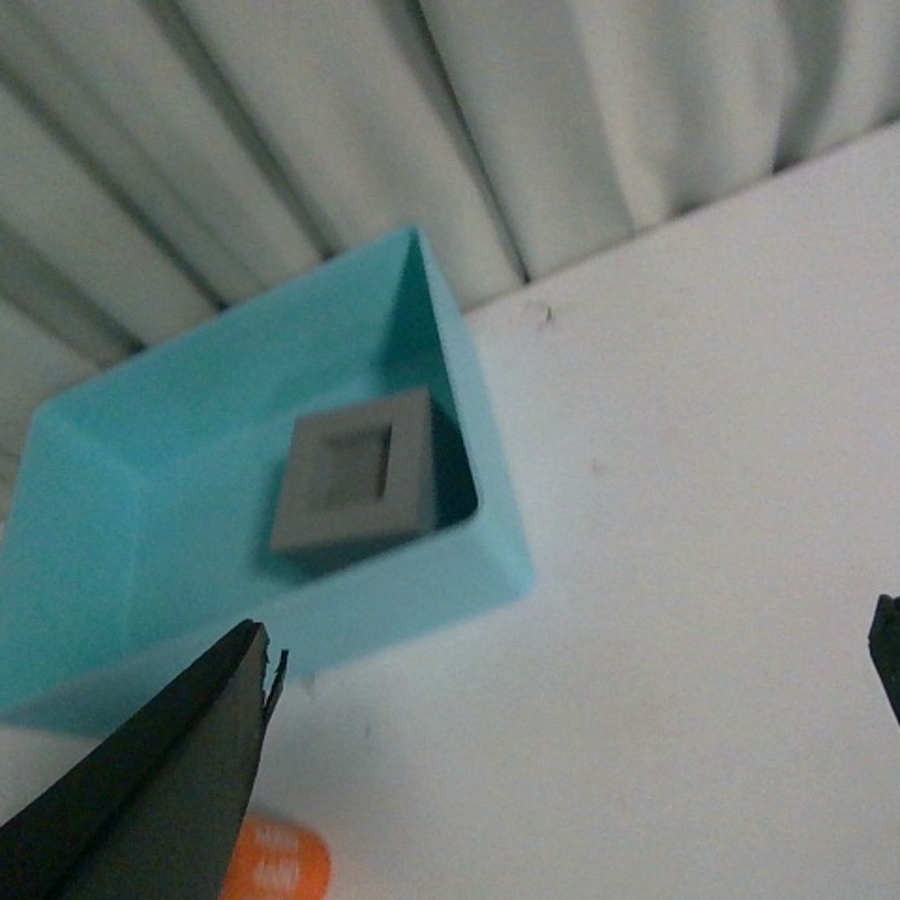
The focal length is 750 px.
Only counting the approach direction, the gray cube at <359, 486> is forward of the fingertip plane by 11.0 in.
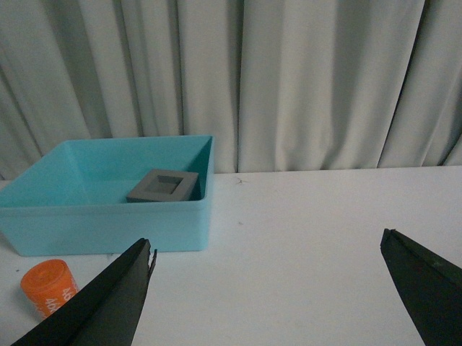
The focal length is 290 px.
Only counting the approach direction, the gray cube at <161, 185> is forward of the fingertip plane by 13.4 in.
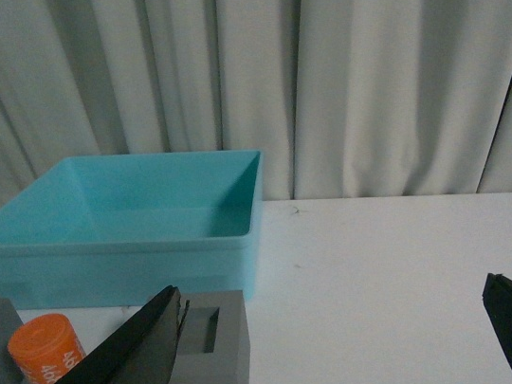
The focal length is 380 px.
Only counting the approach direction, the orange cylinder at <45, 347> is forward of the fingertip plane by 5.1 in.
